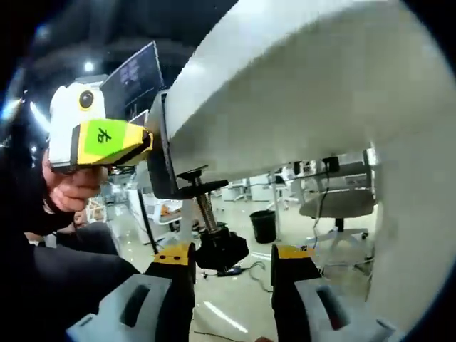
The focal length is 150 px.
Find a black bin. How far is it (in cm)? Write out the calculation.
Position in the image: (263, 226)
Endpoints: (252, 228), (275, 225)
Apparent span = sqrt((275 - 252)^2 + (228 - 225)^2) = 23 px
True span ≈ 22.3 cm
Distance = focal length * true span / apparent span = 150 * 22.3 / 23 = 145.4 cm
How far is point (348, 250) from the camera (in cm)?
75.5
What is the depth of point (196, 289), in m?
0.76
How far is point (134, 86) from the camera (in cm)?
68.6
